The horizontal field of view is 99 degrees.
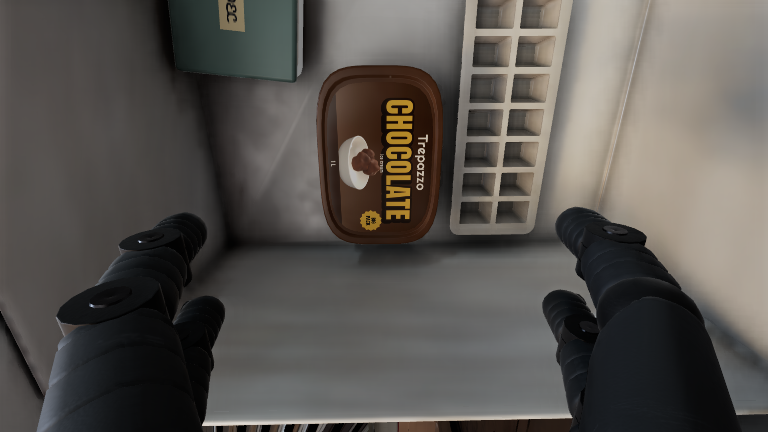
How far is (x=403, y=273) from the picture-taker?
0.379m

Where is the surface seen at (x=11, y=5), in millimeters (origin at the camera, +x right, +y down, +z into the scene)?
(-205, -116, 183)

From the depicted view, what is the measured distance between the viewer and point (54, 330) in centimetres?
20.5

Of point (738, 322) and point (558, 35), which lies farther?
point (558, 35)

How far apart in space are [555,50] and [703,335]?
0.359m

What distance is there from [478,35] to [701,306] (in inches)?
12.86

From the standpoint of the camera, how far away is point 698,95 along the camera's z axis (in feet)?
0.983

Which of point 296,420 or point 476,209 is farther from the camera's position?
point 476,209

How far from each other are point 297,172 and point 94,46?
0.700 ft

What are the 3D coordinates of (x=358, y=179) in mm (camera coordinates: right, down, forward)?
(-25, -36, 325)

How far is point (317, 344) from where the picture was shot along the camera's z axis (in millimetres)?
275

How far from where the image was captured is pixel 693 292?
0.307 metres

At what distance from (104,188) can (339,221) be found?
188 mm

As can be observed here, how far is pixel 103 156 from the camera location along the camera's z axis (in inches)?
9.56

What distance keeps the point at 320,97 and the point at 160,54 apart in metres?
0.158

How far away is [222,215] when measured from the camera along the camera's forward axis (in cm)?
42.6

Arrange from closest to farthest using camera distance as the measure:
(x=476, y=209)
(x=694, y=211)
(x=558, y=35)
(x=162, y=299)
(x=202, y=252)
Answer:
(x=162, y=299)
(x=694, y=211)
(x=558, y=35)
(x=202, y=252)
(x=476, y=209)

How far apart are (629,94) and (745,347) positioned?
271mm

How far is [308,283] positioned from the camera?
0.361 meters

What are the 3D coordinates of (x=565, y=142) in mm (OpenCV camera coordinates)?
(222, -90, 406)

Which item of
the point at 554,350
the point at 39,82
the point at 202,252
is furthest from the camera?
the point at 202,252

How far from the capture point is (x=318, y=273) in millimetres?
380

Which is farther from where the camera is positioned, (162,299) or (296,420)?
(296,420)
